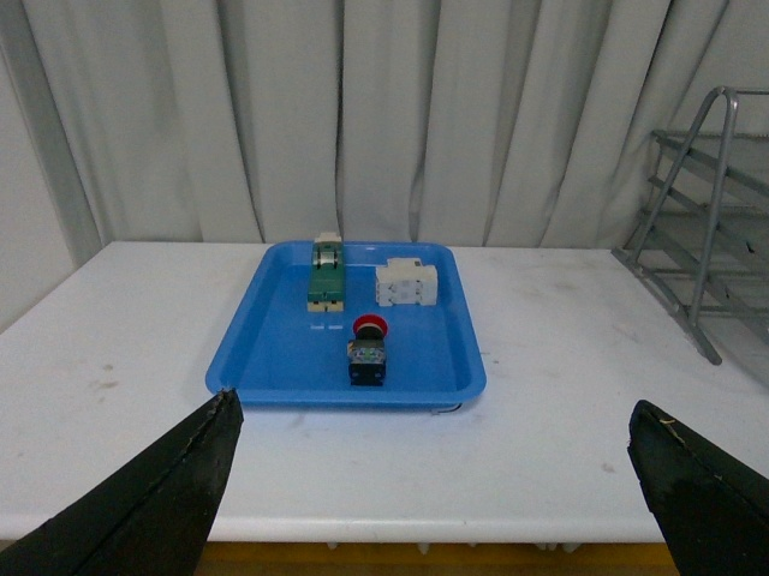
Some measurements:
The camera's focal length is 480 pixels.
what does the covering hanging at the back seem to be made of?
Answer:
fabric
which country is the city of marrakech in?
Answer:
marrakech is in morocco.
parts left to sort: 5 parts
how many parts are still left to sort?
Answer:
5 parts
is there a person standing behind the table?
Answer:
no, nobody's there
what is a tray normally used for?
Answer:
it's used for holding or carrying things together.
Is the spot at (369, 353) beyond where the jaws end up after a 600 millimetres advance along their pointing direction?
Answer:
no
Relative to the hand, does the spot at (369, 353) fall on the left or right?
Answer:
From the hand's current position, the spot at (369, 353) is to the left.
